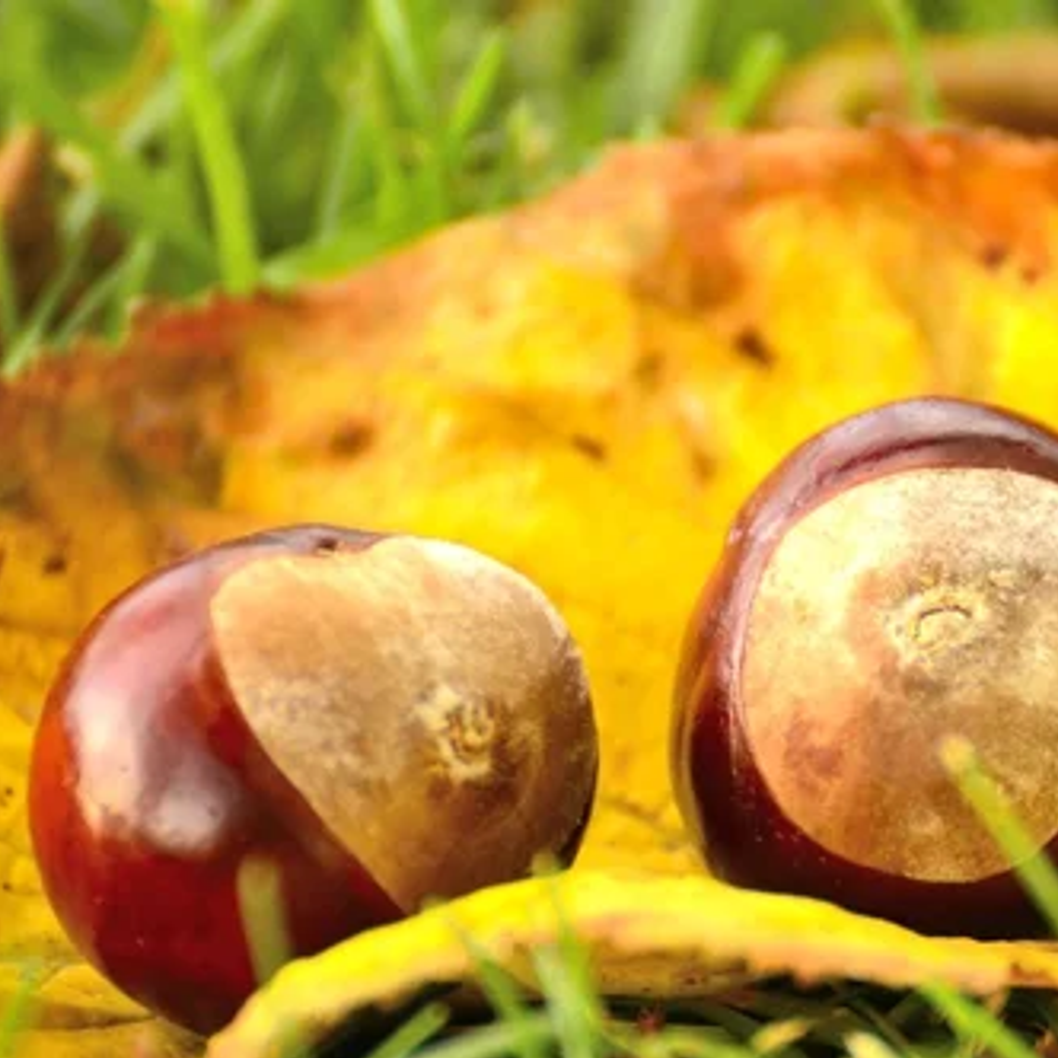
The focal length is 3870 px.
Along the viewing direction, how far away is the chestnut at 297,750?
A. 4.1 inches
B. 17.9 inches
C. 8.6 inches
C
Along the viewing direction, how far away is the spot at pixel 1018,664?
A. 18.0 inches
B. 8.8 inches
B
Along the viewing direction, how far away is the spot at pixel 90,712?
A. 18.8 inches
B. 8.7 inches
B
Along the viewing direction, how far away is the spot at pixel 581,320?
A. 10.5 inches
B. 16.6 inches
A
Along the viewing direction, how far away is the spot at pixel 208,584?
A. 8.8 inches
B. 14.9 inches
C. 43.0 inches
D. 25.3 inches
A
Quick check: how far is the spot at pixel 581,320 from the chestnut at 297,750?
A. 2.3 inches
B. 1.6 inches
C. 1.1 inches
A
